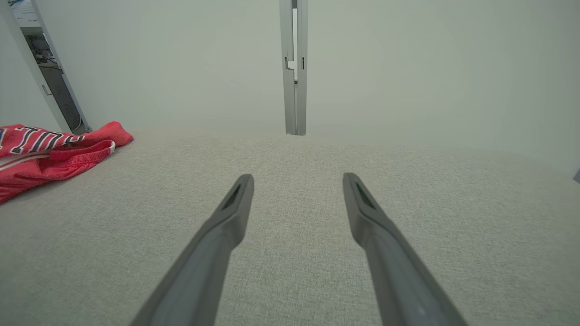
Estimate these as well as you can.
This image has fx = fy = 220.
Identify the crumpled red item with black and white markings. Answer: It looks like a piece of fabric, possibly a jersey or other garment.
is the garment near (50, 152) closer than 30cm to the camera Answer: No.
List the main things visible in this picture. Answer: There are two grey gripper fingers, a red piece of cloth, a metal post, pale wall panels and a light speckled surface.
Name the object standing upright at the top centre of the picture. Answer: a grey metal post
